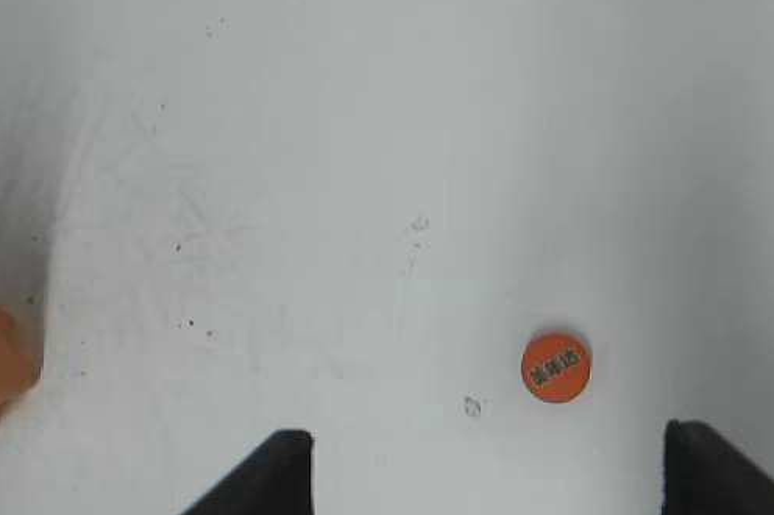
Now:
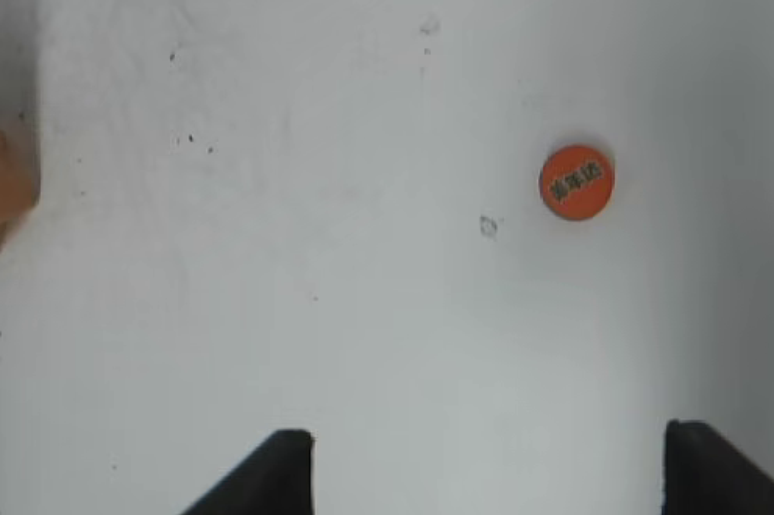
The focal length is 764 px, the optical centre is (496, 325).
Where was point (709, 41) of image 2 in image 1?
[675, 241]
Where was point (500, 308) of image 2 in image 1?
[483, 486]
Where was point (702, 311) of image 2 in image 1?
hidden
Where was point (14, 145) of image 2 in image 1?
[21, 327]
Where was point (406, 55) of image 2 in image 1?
[397, 249]
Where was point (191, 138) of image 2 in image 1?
[191, 322]
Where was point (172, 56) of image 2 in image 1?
[178, 247]
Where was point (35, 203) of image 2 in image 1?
[35, 382]
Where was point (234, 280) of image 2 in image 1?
[224, 457]
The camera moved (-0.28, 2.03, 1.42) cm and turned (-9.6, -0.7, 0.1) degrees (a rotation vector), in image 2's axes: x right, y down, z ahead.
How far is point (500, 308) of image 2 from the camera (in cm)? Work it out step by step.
Same point in image 1: (483, 486)
Lens distortion: small
Corrected for the turn = (483, 486) rotated by (9.6, 0.7, -0.1) degrees = (493, 356)
Disparity in y = 356 - 308 = 48 px
Pixels from centre = 356 - 325 = 31 px
Depth = (focal length × move down - pixels from centre × move ahead) / disparity = (764 × 2.03 - 31 × 1.42) / 48 = (1550.92 - 44.02) / 48 = 1506.9 / 48 = 31.4 cm
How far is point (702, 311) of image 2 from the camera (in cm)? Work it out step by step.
Same point in image 1: hidden, so can't triangulate
Depth by eye ≈ 30.3 cm
